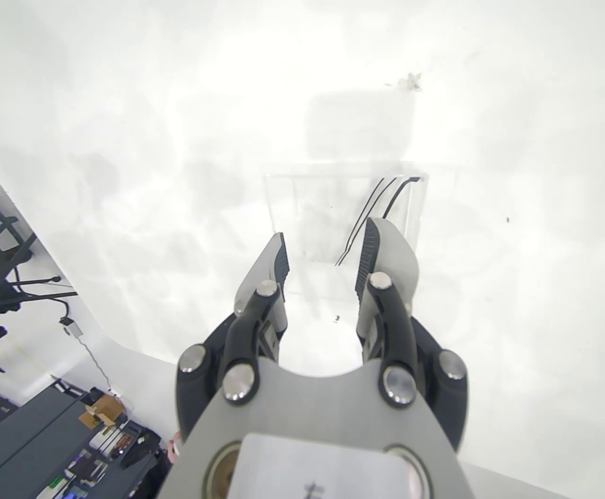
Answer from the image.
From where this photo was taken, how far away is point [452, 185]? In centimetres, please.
approximately 13.6 centimeters
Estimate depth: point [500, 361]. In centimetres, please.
approximately 18.4 centimeters
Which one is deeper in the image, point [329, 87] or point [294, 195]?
point [294, 195]
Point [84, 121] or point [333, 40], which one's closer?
point [333, 40]
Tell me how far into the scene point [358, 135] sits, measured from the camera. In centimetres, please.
approximately 13.9 centimeters
